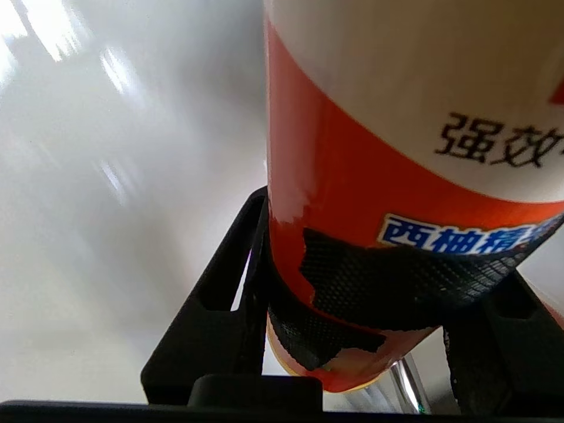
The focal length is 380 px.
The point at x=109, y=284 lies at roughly 415mm from the camera.
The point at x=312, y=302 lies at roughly 90mm from the camera.
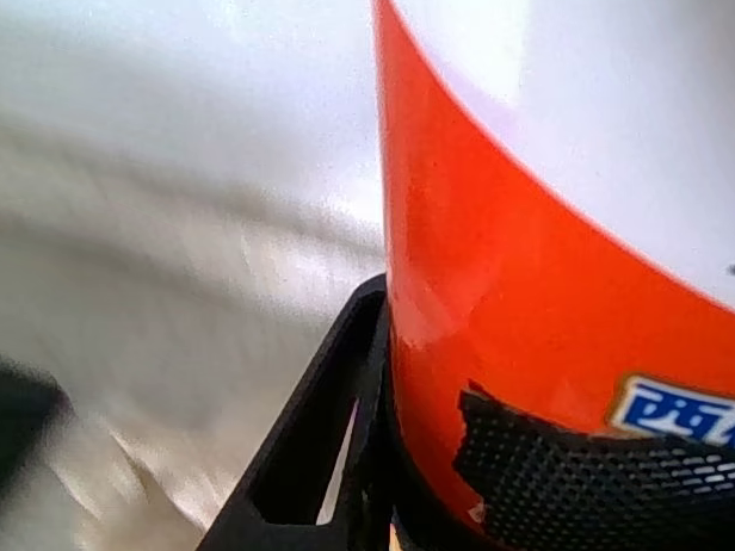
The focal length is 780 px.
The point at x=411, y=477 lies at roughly 95mm from the camera.
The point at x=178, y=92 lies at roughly 260mm from the camera.
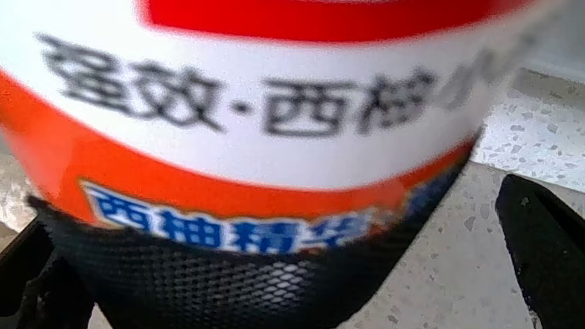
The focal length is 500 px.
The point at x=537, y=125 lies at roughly 198mm from the camera.
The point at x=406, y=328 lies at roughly 167mm from the camera.
